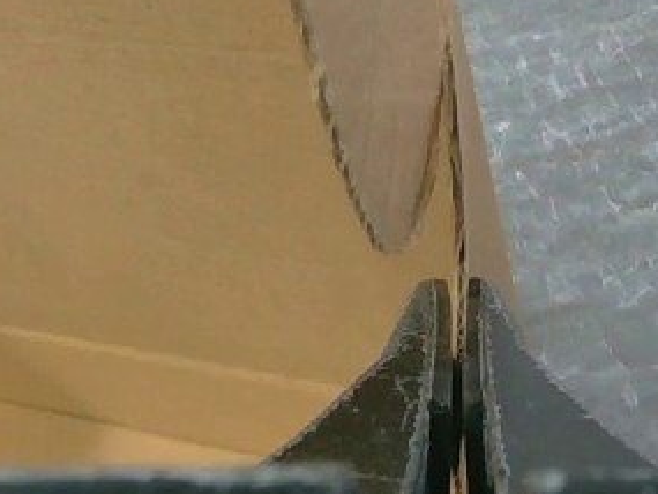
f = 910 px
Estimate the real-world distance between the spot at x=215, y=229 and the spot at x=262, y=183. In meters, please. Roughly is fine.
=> 0.03 meters
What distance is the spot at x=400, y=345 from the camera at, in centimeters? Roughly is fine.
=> 12 centimeters
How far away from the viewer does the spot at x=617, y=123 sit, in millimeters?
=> 401 millimeters
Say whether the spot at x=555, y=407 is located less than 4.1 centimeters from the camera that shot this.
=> No
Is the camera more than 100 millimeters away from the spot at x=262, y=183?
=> Yes
